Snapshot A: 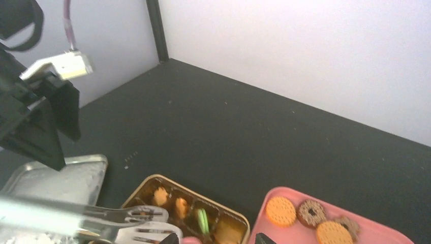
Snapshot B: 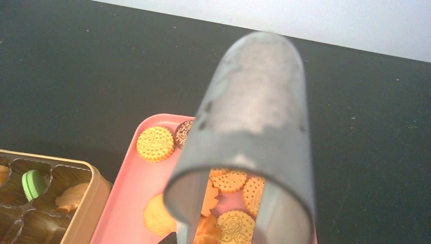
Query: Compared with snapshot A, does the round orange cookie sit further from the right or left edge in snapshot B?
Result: right
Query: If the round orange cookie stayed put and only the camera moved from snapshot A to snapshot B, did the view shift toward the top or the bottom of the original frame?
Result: the bottom
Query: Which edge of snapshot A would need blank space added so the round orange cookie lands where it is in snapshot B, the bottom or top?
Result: bottom
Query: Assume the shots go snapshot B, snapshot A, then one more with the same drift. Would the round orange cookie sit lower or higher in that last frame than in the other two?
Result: lower
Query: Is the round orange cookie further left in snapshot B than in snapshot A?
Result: yes
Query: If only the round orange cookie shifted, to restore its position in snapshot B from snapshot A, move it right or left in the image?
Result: left
